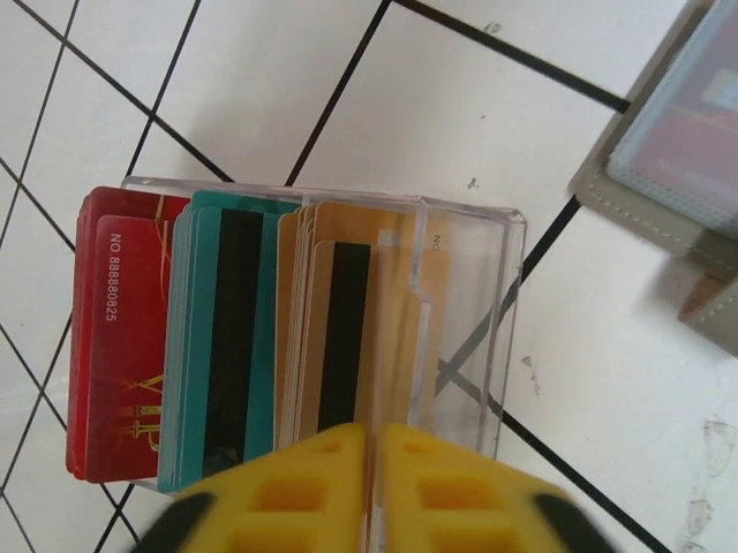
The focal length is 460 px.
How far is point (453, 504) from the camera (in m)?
0.073
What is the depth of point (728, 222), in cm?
11.6
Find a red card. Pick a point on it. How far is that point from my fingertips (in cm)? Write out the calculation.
Where the fingertips would meet: pixel (373, 445), depth ≈ 9.4 cm
Red card: pixel (132, 244), depth ≈ 14.0 cm
Ahead = object depth − fingertip depth = 14.0 − 9.4 = 4.6 cm
Right of the fingertips ≈ -7.4 cm
Down from the fingertips ≈ -4.5 cm
Straight-line distance = √(ahead² + right² + down²) = √(4.6² + (-7.4)² + (-4.5)²) = 9.8 cm
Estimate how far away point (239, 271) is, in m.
0.133
